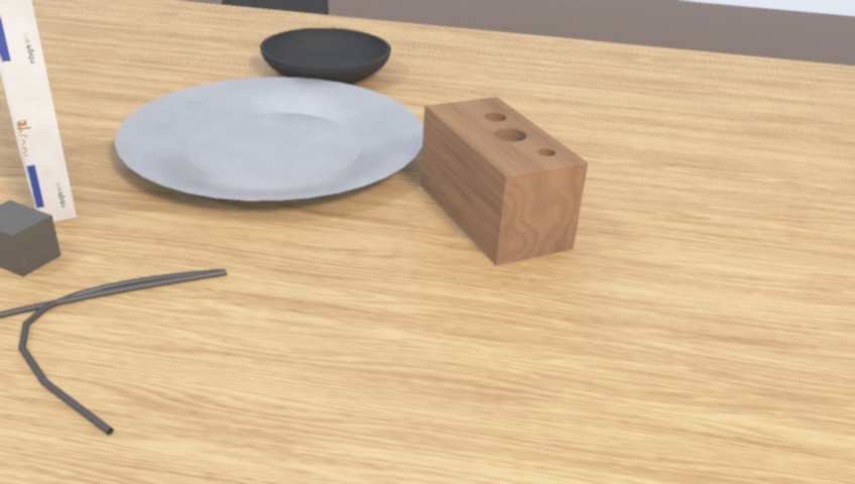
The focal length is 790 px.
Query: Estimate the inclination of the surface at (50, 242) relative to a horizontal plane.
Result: approx. 90°
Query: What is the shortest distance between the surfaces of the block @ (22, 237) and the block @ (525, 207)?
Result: approx. 26 cm
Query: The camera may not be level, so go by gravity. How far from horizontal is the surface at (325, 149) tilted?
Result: approx. 0°
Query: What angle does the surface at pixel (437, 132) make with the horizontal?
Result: approx. 90°
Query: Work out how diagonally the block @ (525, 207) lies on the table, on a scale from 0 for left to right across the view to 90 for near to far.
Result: approx. 65°
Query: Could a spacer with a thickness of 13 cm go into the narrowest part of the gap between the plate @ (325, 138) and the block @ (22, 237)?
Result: no
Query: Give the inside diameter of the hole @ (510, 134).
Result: approx. 2 cm
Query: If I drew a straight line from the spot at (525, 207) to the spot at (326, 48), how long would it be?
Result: approx. 44 cm
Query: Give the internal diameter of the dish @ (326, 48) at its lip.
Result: approx. 13 cm
